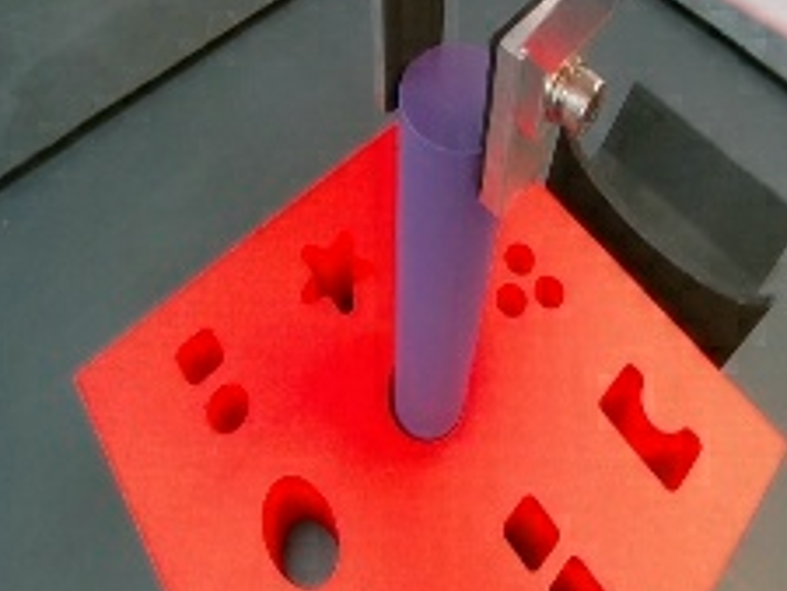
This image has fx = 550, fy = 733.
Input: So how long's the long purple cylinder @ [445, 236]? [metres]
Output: Roughly 0.128 m.
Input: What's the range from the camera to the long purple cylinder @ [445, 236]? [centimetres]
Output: Roughly 15.6 cm.
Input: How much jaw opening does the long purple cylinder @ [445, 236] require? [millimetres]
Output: Roughly 29 mm.
